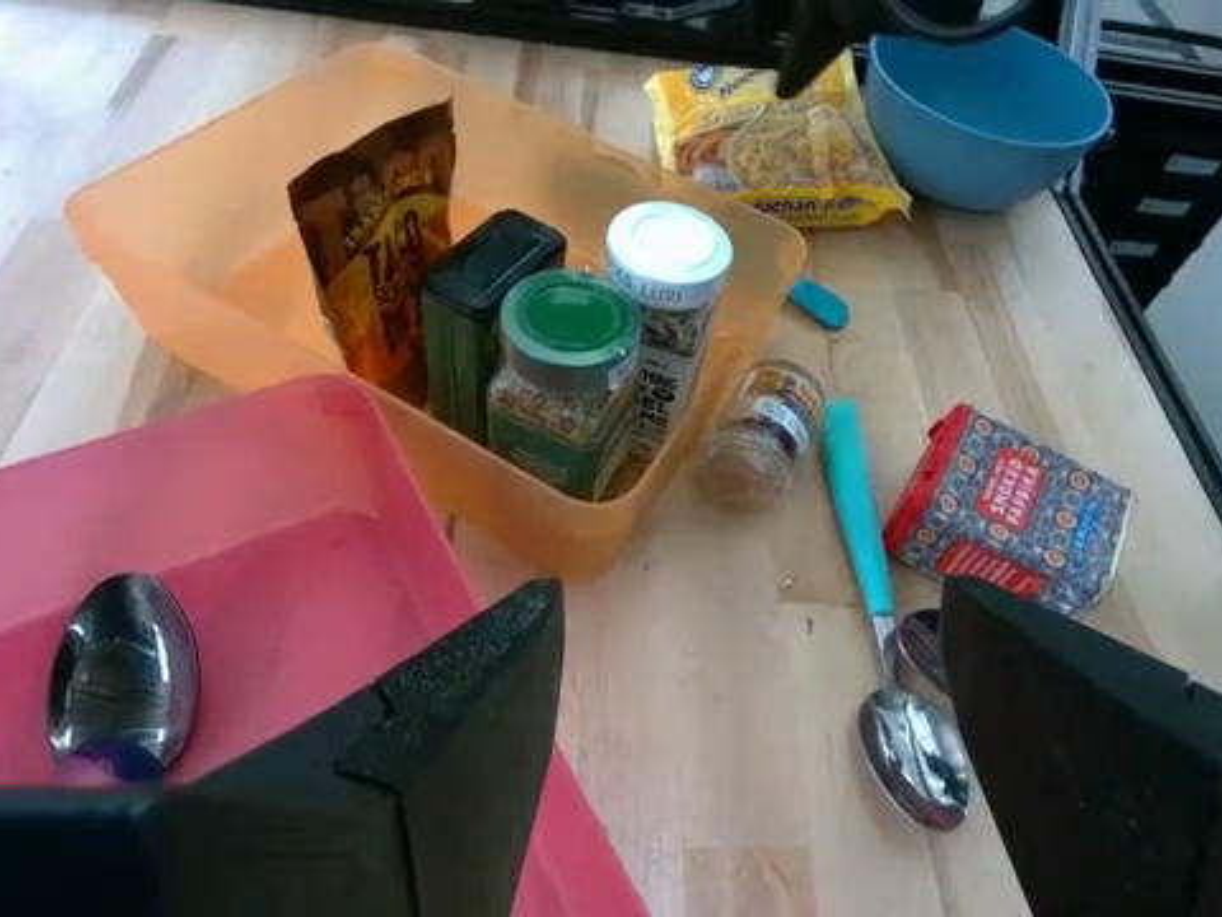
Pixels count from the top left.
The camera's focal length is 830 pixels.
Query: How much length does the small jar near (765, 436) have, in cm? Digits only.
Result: 6.7
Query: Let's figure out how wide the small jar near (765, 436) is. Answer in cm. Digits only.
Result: 3.6
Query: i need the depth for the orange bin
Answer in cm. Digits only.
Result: 36.7
